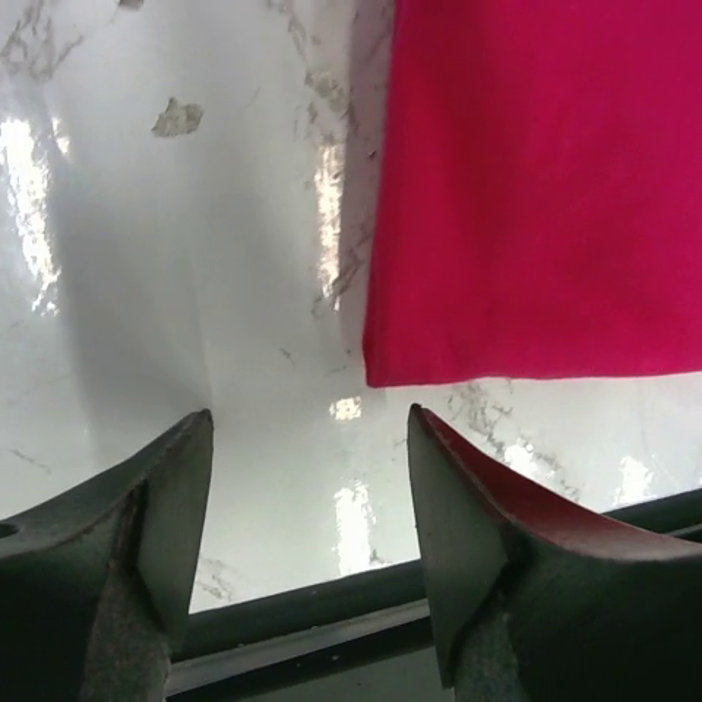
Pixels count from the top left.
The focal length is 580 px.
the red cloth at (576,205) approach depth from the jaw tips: 1.7 inches.
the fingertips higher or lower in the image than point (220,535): Higher.
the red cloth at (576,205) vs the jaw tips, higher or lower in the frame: Higher.
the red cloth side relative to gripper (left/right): Right.
